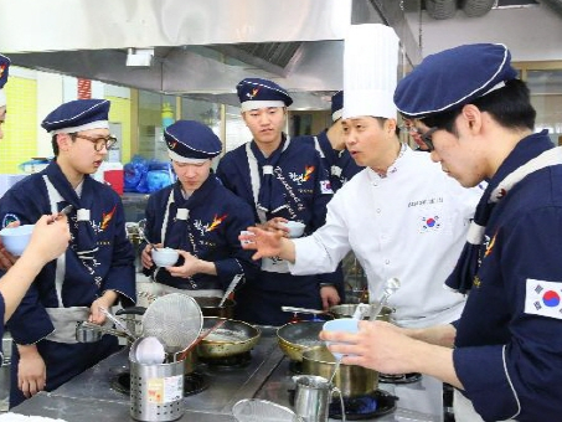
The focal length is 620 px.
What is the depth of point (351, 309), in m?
2.080
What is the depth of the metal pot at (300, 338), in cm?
198.5
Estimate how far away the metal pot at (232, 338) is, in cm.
193.8
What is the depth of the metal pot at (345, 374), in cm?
159.1
